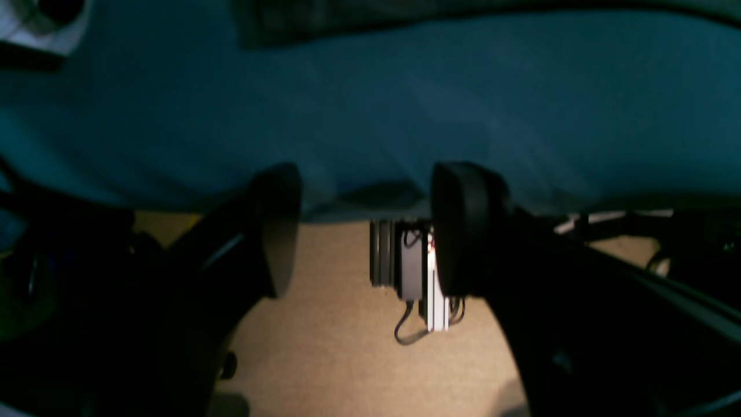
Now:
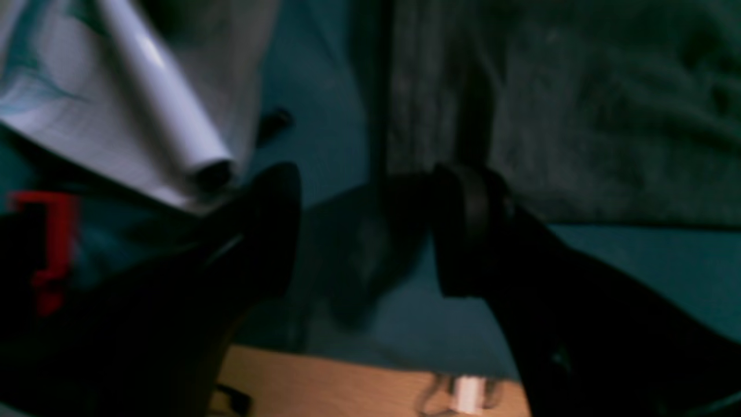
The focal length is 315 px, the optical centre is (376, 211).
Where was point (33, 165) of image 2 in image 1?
out of view
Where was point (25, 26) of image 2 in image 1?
out of view
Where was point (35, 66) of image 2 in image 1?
out of view
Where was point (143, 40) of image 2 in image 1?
out of view
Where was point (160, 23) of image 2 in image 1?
out of view
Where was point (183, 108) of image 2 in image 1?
out of view
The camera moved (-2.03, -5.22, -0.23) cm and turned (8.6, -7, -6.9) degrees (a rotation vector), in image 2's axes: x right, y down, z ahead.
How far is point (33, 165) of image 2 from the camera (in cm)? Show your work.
In image 1: out of view, so can't triangulate
Depth ≈ 14.3 cm
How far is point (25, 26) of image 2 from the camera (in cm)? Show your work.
In image 1: out of view, so can't triangulate
Depth ≈ 13.5 cm
